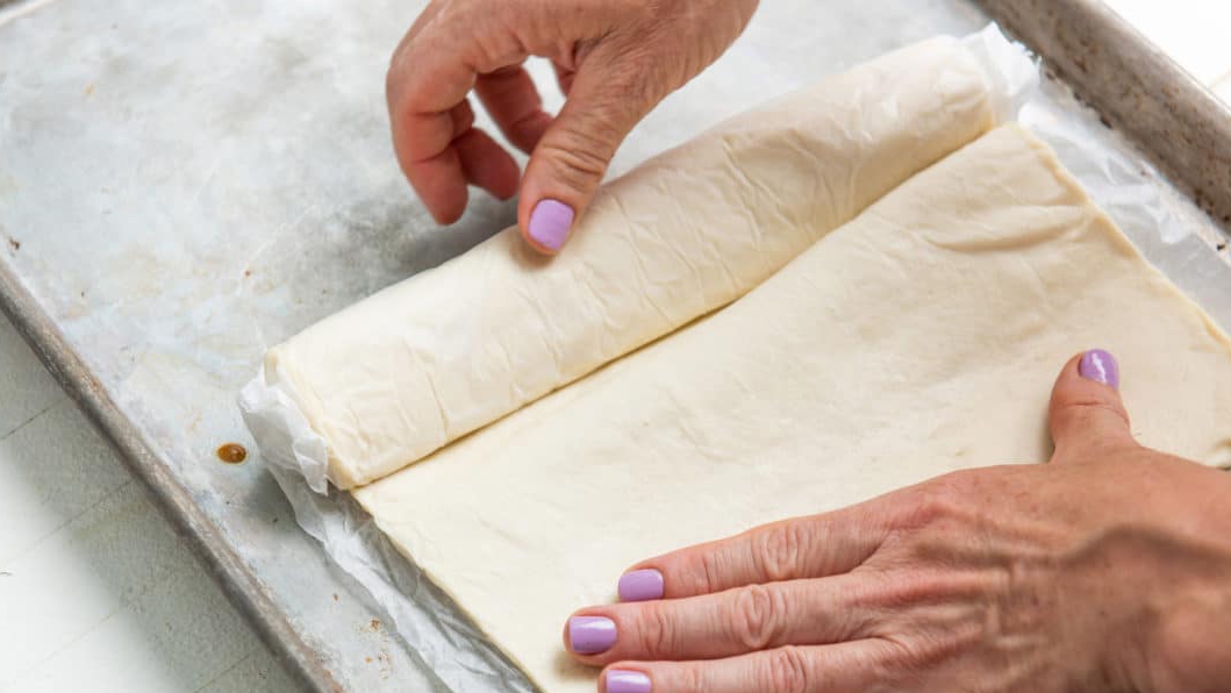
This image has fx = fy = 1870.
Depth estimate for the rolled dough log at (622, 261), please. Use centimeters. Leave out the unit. 58.0
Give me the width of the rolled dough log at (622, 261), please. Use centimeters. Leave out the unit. 4.5
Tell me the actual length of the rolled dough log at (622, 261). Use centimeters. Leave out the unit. 23.5
